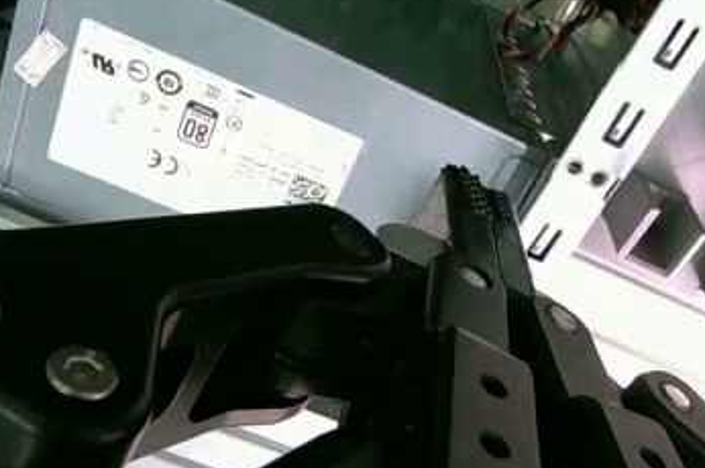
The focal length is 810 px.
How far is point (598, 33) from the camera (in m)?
0.273
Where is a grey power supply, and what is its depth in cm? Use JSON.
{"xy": [217, 53], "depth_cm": 20.5}
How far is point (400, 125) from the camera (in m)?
0.213
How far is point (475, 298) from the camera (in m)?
0.118
